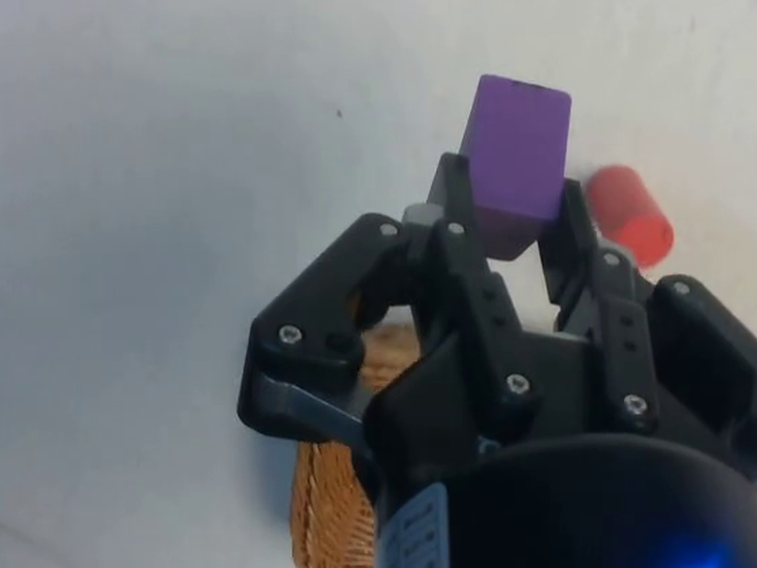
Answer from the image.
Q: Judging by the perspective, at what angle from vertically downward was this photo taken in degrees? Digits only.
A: 30
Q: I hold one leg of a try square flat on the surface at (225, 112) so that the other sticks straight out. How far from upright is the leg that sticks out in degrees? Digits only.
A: 0
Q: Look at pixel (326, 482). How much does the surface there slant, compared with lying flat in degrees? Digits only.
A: 70
